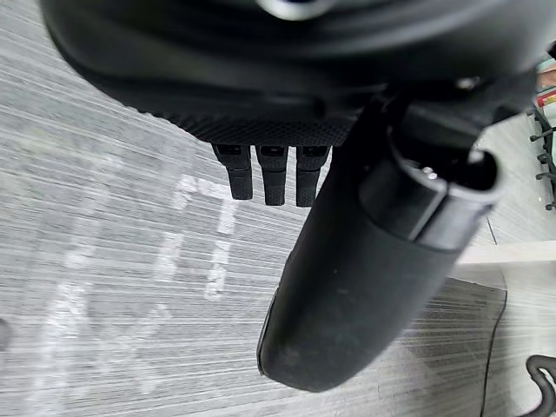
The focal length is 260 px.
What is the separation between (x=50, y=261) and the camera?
0.456 m

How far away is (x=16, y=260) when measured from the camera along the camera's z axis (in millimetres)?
428

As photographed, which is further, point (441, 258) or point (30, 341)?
point (30, 341)

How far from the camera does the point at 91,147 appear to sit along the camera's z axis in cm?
50.8

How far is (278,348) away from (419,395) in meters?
1.239

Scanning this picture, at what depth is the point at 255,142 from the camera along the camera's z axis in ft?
0.270

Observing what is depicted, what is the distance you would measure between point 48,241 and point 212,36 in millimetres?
597

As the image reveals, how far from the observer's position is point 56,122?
480 mm

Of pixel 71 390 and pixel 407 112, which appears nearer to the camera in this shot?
pixel 407 112

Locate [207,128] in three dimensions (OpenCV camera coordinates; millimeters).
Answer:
(-24, -26, 74)

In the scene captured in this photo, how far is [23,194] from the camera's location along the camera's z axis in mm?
441

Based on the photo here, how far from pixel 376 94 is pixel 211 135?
5.0cm

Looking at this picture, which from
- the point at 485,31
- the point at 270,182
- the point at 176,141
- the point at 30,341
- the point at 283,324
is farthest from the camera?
the point at 176,141

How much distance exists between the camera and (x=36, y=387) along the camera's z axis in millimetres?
425

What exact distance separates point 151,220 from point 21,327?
10.80 inches

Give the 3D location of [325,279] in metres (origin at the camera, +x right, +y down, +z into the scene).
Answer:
(0.007, 0.012, 0.053)

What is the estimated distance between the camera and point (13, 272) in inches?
16.70

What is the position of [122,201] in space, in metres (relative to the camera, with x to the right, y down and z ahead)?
(-0.346, -0.038, 0.531)

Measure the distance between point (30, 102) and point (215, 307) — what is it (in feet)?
1.761

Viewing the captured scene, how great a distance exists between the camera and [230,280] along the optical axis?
0.649 m

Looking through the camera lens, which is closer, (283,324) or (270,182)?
(283,324)

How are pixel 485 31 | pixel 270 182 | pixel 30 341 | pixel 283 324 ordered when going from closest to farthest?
1. pixel 485 31
2. pixel 283 324
3. pixel 270 182
4. pixel 30 341

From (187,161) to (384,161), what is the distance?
64.6cm
